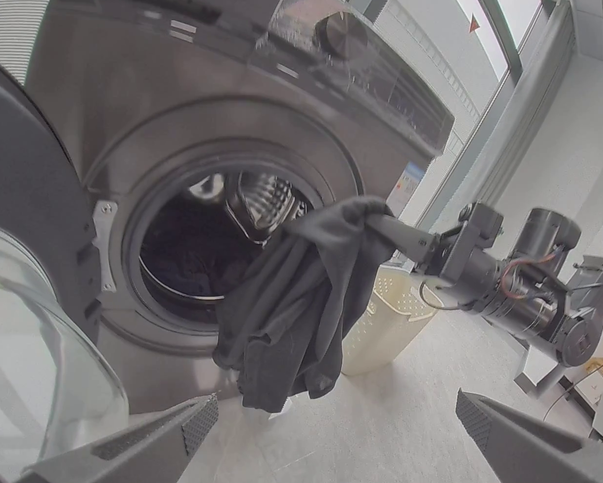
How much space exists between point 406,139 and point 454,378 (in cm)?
125.0

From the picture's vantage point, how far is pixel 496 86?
1487 millimetres

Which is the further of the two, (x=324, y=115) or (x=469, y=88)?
(x=469, y=88)

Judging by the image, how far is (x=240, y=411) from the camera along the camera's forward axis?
0.59m

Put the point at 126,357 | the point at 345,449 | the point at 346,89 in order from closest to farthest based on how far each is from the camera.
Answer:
1. the point at 346,89
2. the point at 126,357
3. the point at 345,449

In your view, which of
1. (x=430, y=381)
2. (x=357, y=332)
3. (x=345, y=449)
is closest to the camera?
(x=345, y=449)

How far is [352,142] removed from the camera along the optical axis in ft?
1.14

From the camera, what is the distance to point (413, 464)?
0.57m

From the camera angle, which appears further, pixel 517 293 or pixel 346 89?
pixel 346 89

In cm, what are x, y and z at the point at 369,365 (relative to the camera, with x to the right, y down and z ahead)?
(24.9, 46.6, 85.9)

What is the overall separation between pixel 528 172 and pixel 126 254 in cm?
271.4

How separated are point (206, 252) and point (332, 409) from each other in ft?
2.00

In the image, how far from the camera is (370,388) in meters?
0.82

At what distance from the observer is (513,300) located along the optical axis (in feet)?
0.58

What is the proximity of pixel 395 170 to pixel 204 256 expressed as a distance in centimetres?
42.6

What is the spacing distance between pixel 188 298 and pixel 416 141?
49.4 cm

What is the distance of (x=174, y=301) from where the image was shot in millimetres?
425

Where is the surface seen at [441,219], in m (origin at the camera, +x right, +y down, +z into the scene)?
(1.097, -0.193, 1.823)

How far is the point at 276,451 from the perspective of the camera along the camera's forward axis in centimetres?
52.2

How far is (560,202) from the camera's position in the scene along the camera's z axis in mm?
1482

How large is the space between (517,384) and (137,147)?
7.089 feet

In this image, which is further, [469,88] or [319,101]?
[469,88]

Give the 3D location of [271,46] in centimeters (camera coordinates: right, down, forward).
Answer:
(-3.6, -20.2, 23.1)
